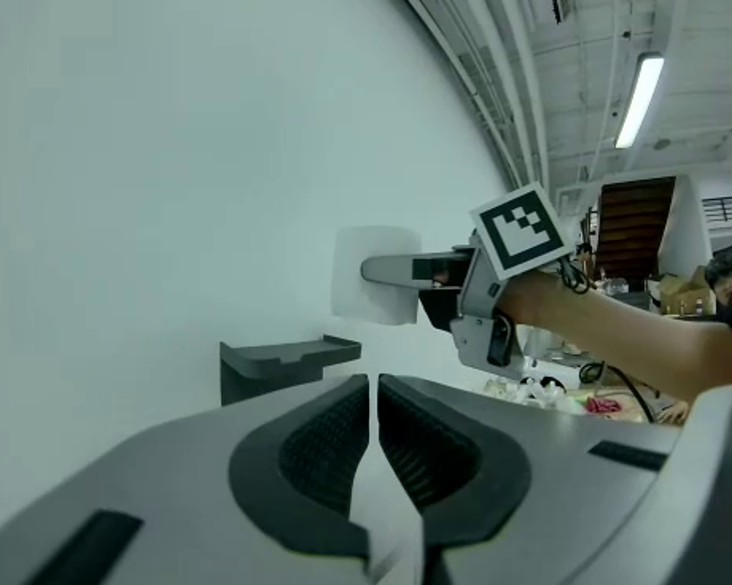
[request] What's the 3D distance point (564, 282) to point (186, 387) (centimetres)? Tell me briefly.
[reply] Going straight from point (564, 282) to point (186, 387) covers 41.3 cm.
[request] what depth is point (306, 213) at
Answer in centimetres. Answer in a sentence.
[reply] As far as I can tell, point (306, 213) is 37.6 cm from the camera.
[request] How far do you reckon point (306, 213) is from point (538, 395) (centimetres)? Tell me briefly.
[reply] As the crow flies, point (306, 213) to point (538, 395) is 132.8 cm.
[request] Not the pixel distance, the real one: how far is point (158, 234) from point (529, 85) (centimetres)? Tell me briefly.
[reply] The 3D distance between point (158, 234) and point (529, 85) comes to 201.9 cm.
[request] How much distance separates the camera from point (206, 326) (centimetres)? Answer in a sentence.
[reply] The distance from the camera to point (206, 326) comes out to 26.7 cm.
